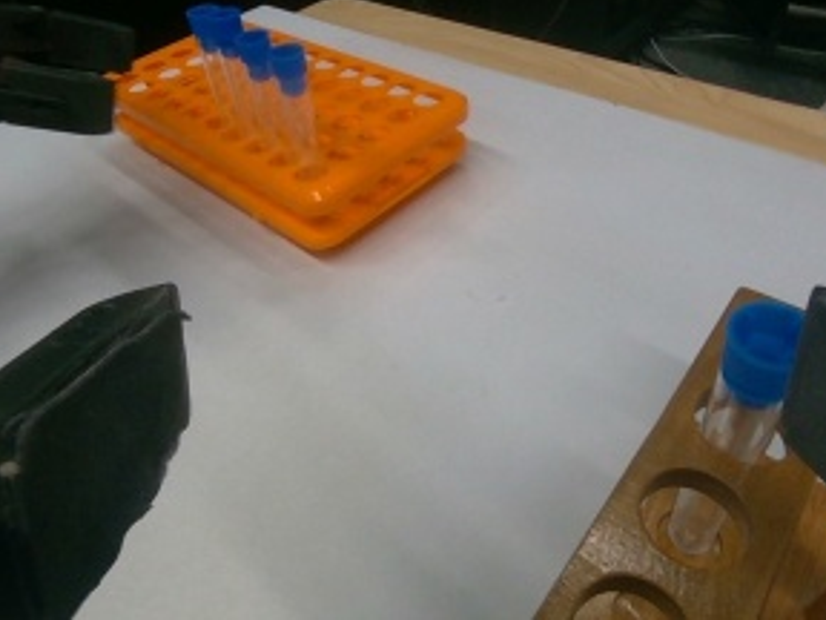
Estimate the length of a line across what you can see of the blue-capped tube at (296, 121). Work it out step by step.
Physical span ≈ 5.9 cm
Endpoints: (286, 43), (303, 165)
Apparent span = √((303 - 286)² + (165 - 43)²) = 123 px
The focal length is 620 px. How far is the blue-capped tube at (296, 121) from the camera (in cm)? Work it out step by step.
Depth = focal length · physical span / apparent span = 620 · 5.9 / 123 = 29.7 cm
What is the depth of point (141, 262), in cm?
35.3
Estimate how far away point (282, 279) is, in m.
0.331
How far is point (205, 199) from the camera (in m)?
0.392
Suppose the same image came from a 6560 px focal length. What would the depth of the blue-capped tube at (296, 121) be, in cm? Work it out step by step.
Depth = focal length · physical span / apparent span = 6560 · 5.9 / 123 = 314.7 cm
